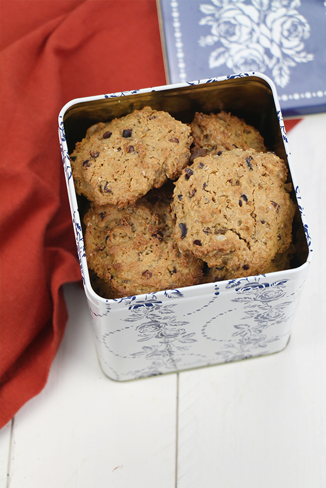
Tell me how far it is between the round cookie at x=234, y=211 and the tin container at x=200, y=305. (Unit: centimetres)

5.9 centimeters

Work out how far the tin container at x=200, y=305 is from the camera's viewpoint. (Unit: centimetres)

46.1 centimeters

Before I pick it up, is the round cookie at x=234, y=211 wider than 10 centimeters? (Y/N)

N

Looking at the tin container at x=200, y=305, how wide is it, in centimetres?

14.6 centimeters

